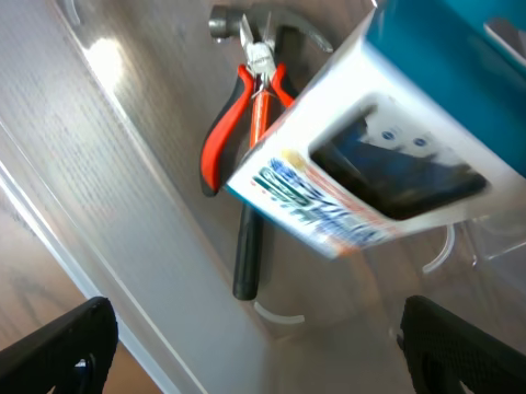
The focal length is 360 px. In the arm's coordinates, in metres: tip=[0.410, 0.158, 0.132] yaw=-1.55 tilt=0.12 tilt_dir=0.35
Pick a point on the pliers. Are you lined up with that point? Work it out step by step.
Pliers: at (261, 77)
Going straight down, the gripper lands at: (262, 180)
Offset right in the image: about -0.002 m
Offset up in the image: about 0.064 m
Image right, in the arm's axes = (cos(yaw), sin(yaw)) = (cos(-1.55), sin(-1.55)) = (0.021, -1.000)
Image up, in the arm's axes = (-sin(yaw), cos(yaw)) = (1.000, 0.021)
Move = offset right * image right + offset up * image up = -0.002 * (0.021, -1.000) + 0.064 * (1.000, 0.021) = (0.064, 0.003) m
Target = tip + move = (0.410, 0.158) + (0.064, 0.003) = (0.474, 0.161) m
Length of the move = sqrt(0.064^2 + 0.003^2) = 0.064 m
Lined up (within 0.02 m)? 0.064 >= 0.02, so no
